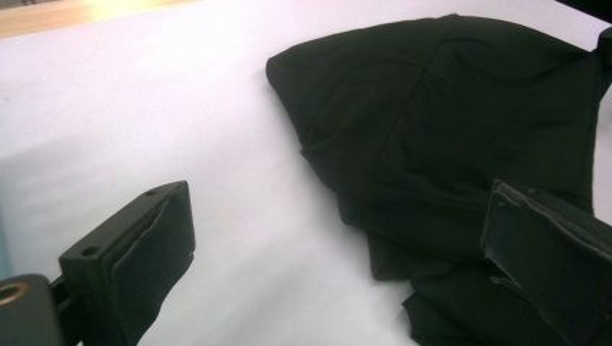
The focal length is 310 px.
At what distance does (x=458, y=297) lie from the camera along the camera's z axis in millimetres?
154

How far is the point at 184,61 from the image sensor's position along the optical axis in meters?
0.260

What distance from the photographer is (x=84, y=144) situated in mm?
196

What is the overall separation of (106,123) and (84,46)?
0.099m

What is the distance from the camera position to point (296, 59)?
253 mm

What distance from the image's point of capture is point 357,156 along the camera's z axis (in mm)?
195

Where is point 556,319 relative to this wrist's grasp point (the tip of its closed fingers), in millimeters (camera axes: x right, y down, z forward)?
(43, 25, -46)

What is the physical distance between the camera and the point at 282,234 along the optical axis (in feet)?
0.571

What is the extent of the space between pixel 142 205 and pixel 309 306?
10.4 cm

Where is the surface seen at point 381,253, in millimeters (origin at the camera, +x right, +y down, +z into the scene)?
(42, 44, 169)

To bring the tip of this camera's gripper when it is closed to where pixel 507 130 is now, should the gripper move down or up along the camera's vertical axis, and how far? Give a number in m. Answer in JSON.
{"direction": "up", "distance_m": 0.036}

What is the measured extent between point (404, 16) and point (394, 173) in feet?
0.845

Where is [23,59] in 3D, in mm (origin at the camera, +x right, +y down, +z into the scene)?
(-215, -86, 238)

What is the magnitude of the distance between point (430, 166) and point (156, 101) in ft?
0.640

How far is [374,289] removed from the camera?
0.528 ft

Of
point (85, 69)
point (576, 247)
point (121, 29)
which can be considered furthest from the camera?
point (121, 29)

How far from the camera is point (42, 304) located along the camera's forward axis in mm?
50

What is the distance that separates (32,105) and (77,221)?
0.106 meters

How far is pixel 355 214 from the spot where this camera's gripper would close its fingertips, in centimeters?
7.1

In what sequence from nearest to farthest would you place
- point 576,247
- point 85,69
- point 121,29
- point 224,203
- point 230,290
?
1. point 576,247
2. point 230,290
3. point 224,203
4. point 85,69
5. point 121,29

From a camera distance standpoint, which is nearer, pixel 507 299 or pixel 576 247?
pixel 576 247

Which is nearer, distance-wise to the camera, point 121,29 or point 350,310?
point 350,310

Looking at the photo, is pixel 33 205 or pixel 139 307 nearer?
pixel 139 307

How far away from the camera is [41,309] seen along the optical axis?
5.0cm

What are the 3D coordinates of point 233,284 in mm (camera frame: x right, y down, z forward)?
(-35, 56, 154)

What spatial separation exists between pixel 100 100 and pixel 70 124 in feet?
0.092

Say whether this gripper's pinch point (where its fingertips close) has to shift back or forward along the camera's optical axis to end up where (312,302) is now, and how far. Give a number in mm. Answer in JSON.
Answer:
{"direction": "forward", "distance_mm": 41}
